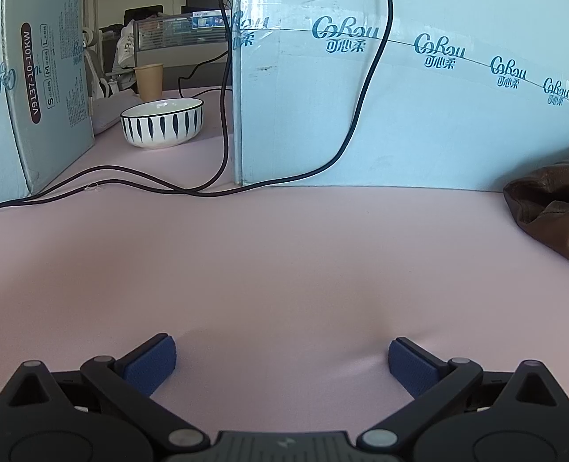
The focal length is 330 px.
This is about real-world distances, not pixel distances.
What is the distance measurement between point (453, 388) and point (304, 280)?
128 mm

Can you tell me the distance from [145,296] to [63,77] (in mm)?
329

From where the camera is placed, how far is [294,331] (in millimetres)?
157

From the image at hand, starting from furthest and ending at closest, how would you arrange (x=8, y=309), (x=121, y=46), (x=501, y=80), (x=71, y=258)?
(x=121, y=46)
(x=501, y=80)
(x=71, y=258)
(x=8, y=309)

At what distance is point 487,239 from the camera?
0.779 ft

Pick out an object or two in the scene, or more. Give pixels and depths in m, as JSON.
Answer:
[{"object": "pink bench", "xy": [283, 267], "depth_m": 0.200}, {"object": "big blue carton", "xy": [416, 103], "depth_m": 0.257}]

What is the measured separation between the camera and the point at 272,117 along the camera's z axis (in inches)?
10.05

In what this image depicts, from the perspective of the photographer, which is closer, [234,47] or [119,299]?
[119,299]

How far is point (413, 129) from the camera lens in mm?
272

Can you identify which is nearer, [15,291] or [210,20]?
[15,291]

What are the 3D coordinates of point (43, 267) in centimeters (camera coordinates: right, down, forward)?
(-17.1, 2.2, 18.8)

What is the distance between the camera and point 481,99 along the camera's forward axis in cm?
25.6

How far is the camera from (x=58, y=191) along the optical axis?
0.29 metres

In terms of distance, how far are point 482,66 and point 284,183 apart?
0.22m

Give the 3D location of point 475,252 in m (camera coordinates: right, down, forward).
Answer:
(0.145, 0.013, 0.222)

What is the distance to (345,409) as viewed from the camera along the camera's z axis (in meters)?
0.12

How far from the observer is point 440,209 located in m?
0.27

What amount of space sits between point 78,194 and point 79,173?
54 millimetres
